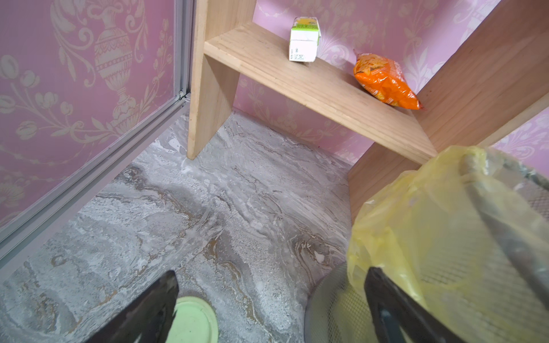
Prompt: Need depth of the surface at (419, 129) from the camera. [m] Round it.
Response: 0.34 metres.

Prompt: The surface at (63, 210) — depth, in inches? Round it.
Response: 11 inches from the camera.

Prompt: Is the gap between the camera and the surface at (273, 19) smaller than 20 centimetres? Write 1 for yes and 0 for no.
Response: 0

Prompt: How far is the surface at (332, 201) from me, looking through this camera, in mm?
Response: Somewhere near 467 millimetres.

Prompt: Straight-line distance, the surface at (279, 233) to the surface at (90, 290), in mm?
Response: Around 264 millimetres.

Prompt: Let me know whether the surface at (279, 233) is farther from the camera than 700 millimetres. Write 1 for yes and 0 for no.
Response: 0

